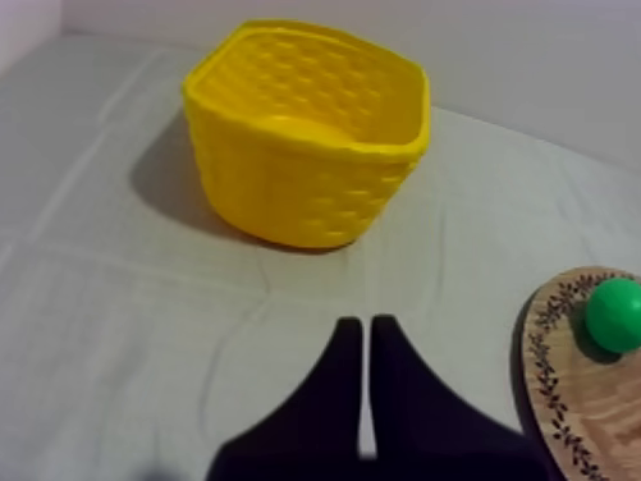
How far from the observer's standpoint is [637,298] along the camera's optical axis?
359mm

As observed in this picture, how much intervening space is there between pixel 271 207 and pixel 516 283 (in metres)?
0.239

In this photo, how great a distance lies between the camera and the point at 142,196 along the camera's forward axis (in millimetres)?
411

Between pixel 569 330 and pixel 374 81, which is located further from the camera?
pixel 374 81

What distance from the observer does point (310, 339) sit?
1.125ft

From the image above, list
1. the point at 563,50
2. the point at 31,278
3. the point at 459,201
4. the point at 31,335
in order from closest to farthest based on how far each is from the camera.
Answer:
the point at 31,335, the point at 31,278, the point at 459,201, the point at 563,50

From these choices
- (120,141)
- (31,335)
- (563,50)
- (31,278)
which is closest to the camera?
(31,335)

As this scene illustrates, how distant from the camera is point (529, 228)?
50.9 cm

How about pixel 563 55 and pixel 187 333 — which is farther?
pixel 563 55

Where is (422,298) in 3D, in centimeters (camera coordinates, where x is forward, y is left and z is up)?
(39.9, -8.4, -4.8)

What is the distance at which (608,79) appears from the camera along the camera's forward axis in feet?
2.040

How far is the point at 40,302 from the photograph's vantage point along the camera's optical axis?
1.012 feet

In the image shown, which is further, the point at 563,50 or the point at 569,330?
the point at 563,50

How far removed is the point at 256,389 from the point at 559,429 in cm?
21.8

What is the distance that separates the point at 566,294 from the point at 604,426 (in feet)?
0.449

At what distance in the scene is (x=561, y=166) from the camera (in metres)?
0.647

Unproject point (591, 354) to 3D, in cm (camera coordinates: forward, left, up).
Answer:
(38.1, -23.8, -10.2)

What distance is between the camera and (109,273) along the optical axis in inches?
13.52

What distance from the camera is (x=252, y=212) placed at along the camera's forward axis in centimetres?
37.5

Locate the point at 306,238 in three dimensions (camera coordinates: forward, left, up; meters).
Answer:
(0.390, 0.011, 0.001)

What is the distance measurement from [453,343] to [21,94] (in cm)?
53.1

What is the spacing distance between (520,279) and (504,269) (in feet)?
0.059

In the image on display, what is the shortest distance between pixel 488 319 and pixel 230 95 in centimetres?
31.0
